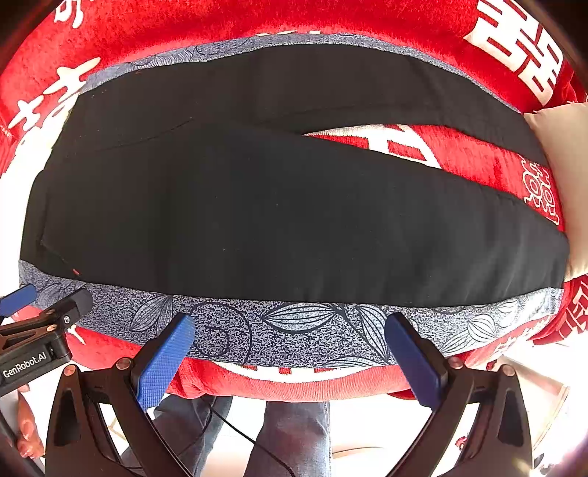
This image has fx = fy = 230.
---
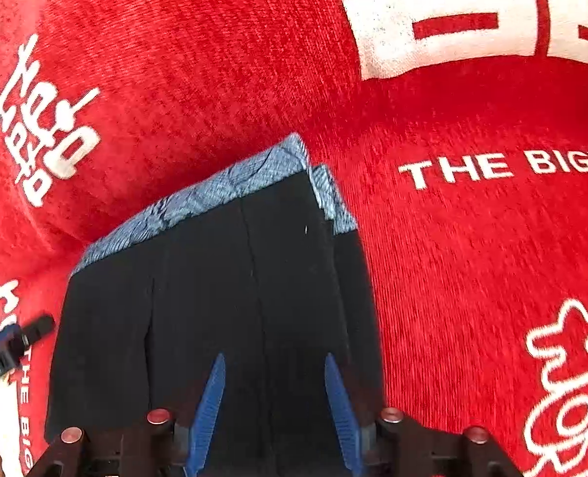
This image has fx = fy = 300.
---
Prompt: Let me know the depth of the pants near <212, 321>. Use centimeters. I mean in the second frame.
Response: 15.9

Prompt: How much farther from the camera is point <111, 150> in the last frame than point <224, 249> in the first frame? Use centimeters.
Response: 4.6

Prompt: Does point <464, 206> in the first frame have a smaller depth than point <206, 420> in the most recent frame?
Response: No

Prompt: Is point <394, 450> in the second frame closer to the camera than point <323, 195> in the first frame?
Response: Yes

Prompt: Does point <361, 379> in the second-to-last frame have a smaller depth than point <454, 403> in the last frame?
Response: No

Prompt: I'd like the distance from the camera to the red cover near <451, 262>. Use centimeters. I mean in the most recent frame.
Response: 17.8

